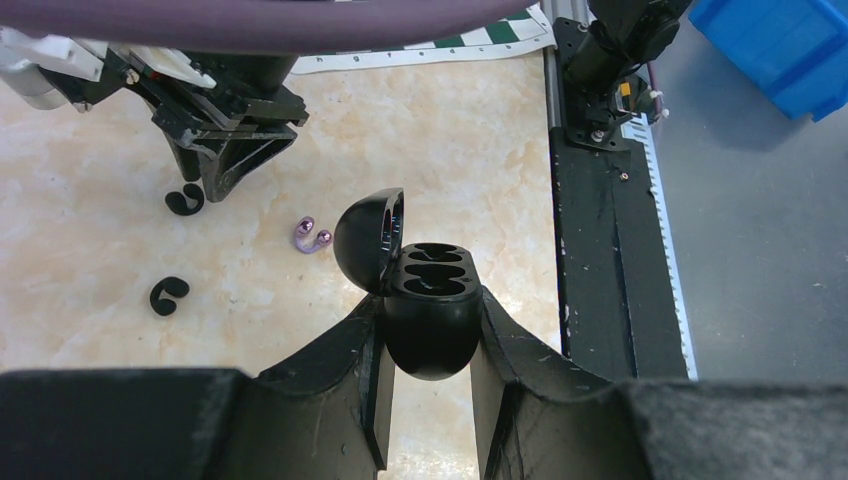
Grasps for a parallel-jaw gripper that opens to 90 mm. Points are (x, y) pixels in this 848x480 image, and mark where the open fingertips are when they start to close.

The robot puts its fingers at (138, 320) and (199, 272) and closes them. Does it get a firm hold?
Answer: Yes

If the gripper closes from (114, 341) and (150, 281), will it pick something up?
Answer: No

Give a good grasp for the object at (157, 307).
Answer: [[137, 318], [199, 273]]

